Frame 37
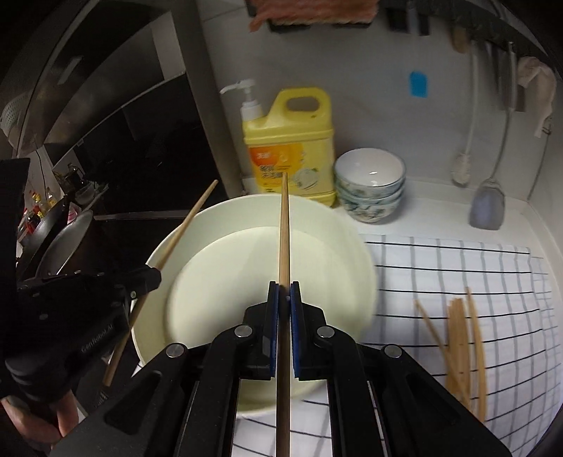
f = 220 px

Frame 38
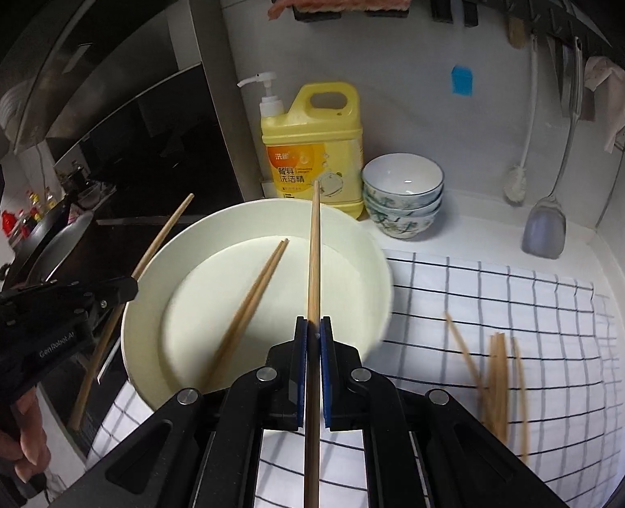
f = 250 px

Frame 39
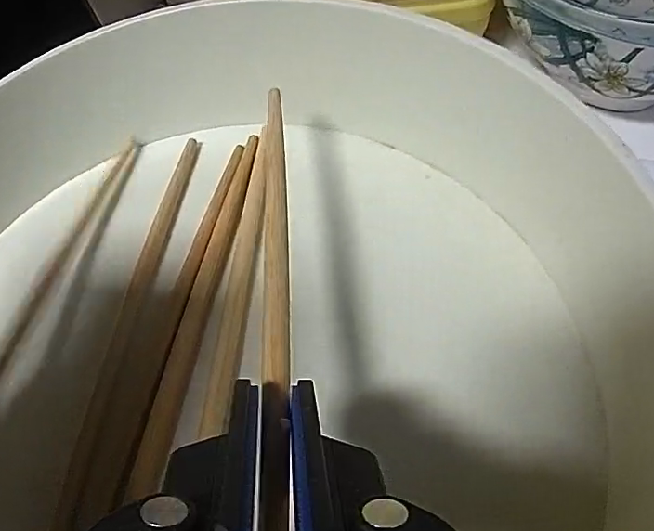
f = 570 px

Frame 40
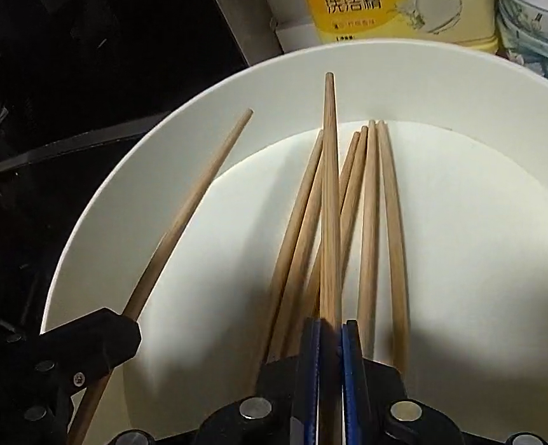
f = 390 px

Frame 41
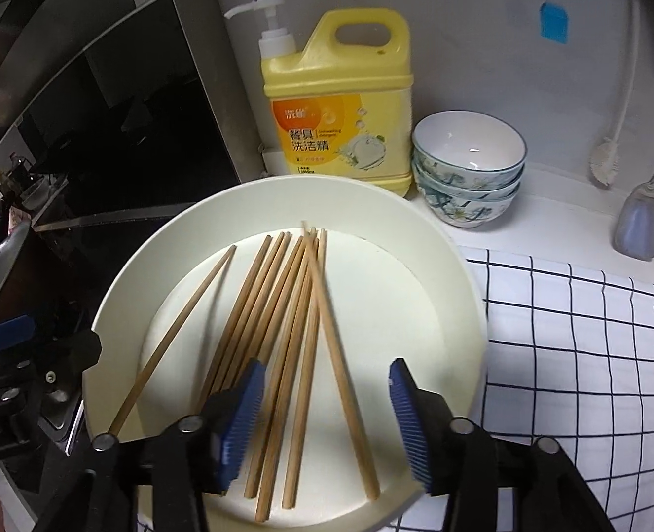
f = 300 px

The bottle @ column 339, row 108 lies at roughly 253 mm from the camera.
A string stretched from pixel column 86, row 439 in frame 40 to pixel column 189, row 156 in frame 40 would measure 181 mm.
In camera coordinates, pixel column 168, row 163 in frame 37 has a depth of 379 mm.
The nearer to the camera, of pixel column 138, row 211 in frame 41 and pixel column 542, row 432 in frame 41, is pixel column 542, row 432 in frame 41.
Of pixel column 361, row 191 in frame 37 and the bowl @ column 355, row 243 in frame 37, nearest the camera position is the bowl @ column 355, row 243 in frame 37.
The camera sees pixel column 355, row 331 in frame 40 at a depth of 112 mm.
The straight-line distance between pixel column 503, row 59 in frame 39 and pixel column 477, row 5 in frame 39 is 106 mm.
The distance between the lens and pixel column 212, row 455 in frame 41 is 62 mm.
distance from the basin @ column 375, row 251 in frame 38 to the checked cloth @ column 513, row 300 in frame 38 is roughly 212 mm
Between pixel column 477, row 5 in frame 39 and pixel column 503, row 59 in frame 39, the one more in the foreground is pixel column 503, row 59 in frame 39.
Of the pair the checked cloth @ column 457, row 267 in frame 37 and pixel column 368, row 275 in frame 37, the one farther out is the checked cloth @ column 457, row 267 in frame 37.
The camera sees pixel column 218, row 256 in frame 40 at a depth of 233 mm.
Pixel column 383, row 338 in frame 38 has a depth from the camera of 252 mm.
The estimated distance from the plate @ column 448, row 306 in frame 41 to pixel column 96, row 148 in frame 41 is 512 mm.
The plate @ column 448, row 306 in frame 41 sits 200 mm from the camera.
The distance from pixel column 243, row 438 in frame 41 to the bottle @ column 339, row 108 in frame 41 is 266 mm.
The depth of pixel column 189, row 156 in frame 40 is 254 mm.
